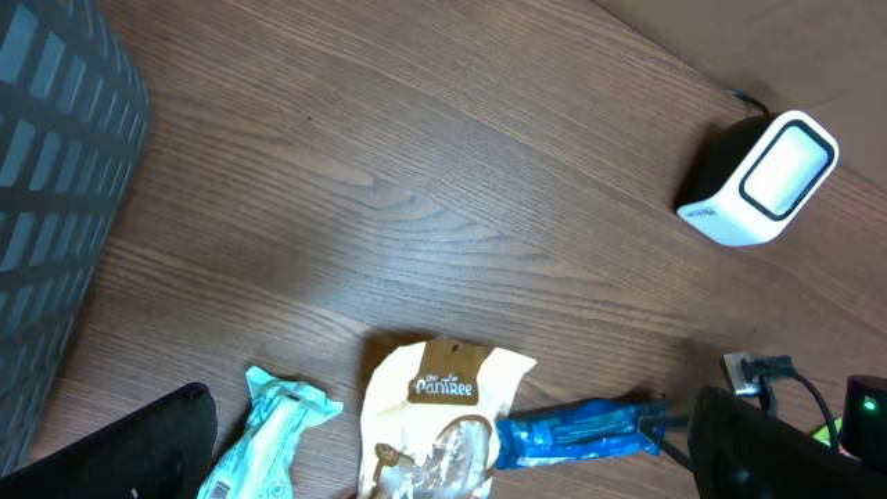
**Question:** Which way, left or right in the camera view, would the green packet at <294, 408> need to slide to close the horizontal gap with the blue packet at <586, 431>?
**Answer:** right

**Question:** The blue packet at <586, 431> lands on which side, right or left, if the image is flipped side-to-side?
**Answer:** left

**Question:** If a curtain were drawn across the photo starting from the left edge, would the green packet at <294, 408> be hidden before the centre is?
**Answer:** yes

